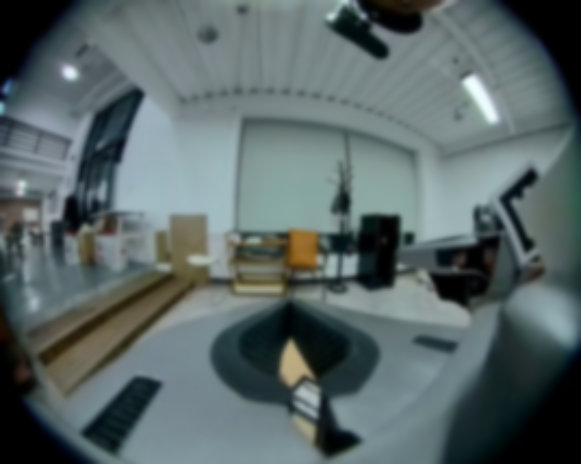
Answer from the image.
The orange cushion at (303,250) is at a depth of one hundred seventy-one centimetres.
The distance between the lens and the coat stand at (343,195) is one hundred seventy-one centimetres.
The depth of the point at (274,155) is one hundred ninety-five centimetres.
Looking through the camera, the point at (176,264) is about one hundred sixty-three centimetres away.
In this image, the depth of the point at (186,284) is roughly one hundred forty-seven centimetres.
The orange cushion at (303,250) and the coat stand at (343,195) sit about ninety centimetres from each other.
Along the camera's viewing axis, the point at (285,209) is two hundred two centimetres out.
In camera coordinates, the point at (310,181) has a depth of two hundred four centimetres.
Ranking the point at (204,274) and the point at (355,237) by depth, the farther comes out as the point at (355,237).
